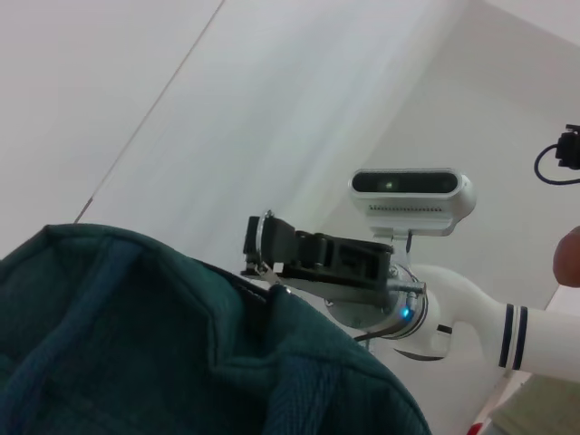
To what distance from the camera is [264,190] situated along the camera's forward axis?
108.8 centimetres

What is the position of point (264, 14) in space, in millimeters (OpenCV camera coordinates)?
(-26, -275, 740)

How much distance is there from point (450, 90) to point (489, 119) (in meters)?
0.14

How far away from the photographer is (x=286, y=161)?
1108 millimetres

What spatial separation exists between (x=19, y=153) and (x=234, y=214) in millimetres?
540

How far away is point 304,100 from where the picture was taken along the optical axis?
1015 millimetres

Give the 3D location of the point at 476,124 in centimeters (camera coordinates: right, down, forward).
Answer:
(57.0, -28.4, 165.0)

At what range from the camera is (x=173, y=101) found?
2.201 ft

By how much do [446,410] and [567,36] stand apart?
1129 millimetres

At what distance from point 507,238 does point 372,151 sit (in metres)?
0.47

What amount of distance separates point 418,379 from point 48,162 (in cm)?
129.7

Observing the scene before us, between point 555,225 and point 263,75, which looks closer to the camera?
point 263,75

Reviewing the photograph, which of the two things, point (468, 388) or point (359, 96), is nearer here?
point (359, 96)

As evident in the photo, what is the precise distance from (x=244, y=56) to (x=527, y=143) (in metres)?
1.15

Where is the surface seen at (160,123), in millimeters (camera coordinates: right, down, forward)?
(-149, -117, 672)

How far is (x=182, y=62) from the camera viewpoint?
64.7cm

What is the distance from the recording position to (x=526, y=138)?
5.321 feet

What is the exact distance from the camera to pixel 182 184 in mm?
798

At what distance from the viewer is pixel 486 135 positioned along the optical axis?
1642 millimetres

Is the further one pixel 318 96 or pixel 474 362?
pixel 474 362

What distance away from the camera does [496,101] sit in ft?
5.41

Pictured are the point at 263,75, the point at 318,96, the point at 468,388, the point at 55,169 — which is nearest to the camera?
the point at 55,169

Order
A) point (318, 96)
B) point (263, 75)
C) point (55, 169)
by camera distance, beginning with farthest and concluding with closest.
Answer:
point (318, 96), point (263, 75), point (55, 169)
